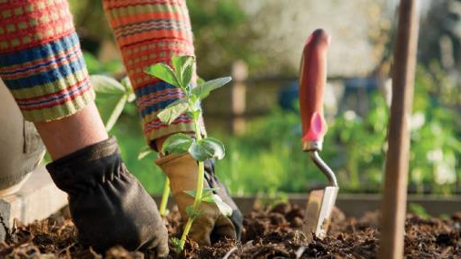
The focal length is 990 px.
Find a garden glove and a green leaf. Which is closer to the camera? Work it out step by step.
Garden glove: at (109, 201), depth ≈ 104.1 cm
Green leaf: at (110, 98), depth ≈ 137.4 cm
Depths: 104.1 < 137.4
Answer: garden glove
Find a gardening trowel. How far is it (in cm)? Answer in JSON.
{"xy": [315, 130], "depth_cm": 119.5}
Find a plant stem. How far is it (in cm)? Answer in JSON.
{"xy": [198, 187], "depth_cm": 112.1}
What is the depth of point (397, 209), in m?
0.875
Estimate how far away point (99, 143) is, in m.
1.039
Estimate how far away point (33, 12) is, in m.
1.007
